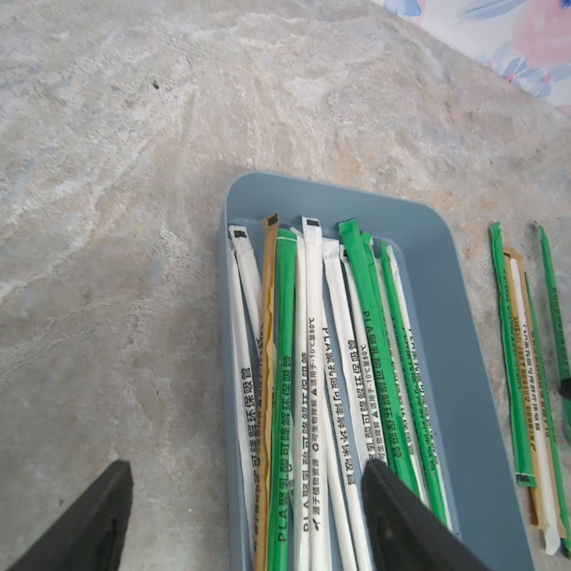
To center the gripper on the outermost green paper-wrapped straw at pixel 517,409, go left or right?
right
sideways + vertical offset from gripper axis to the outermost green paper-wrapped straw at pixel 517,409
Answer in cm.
right: 22.7 / down: 12.0
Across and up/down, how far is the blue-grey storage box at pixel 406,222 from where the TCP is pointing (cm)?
right: 12.2 / up: 1.8
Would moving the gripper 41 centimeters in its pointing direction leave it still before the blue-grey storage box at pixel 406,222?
No
